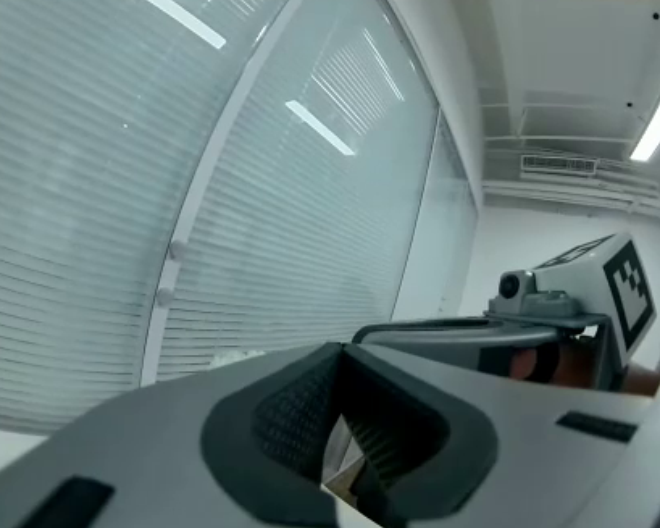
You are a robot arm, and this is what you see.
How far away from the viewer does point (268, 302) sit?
66.4 centimeters
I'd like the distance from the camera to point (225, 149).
47.8 centimeters
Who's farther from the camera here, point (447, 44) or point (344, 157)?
point (447, 44)
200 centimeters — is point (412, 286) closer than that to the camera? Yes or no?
yes
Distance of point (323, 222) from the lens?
75.8 centimeters
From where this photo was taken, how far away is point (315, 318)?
82.2 centimeters
